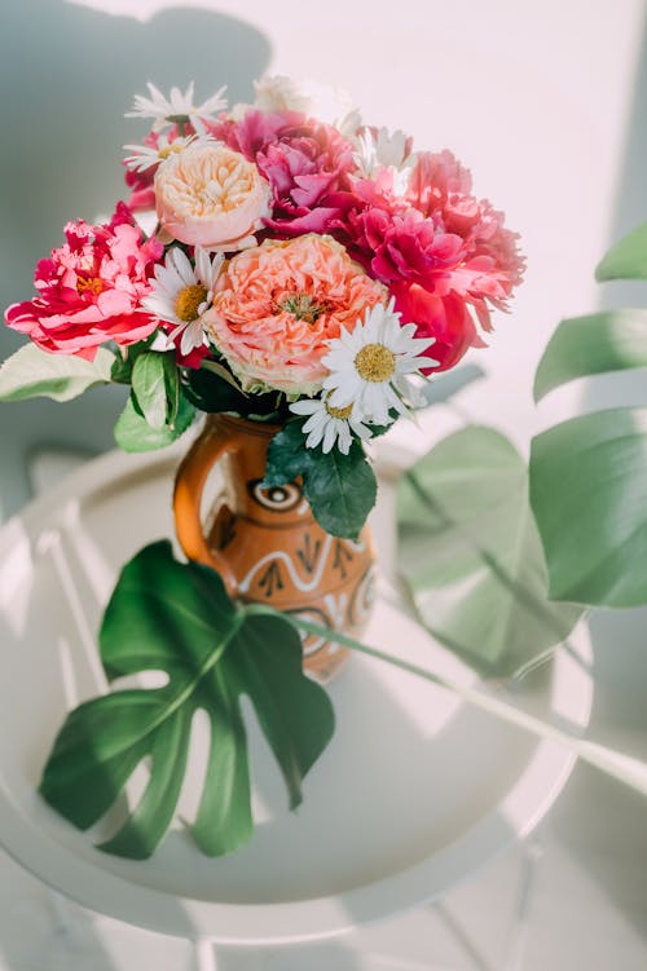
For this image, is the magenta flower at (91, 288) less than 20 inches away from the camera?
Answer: No
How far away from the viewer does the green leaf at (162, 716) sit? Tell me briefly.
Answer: The depth of the green leaf at (162, 716) is 100.3 centimetres.
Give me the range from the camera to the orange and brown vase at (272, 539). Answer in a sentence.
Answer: The distance between the lens and the orange and brown vase at (272, 539) is 100.5 centimetres.
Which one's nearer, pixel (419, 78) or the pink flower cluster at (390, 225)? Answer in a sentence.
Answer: Pixel (419, 78) and the pink flower cluster at (390, 225) differ in depth, and the closer of them is the pink flower cluster at (390, 225).
